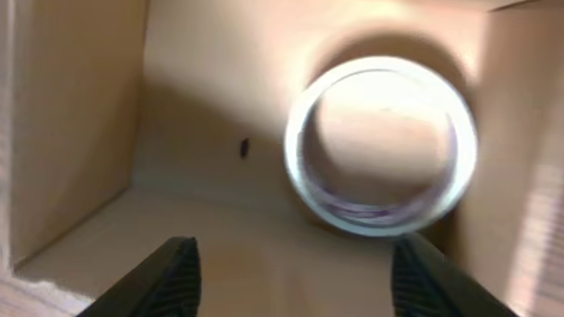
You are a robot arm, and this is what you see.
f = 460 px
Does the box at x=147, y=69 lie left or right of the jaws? Pretty sure it's left.
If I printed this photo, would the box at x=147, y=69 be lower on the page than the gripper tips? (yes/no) No.
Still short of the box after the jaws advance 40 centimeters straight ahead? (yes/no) no
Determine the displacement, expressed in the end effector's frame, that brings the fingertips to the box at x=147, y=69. It's 8.4 centimeters left, 2.1 centimeters down and 17.3 centimeters forward in the gripper's frame.
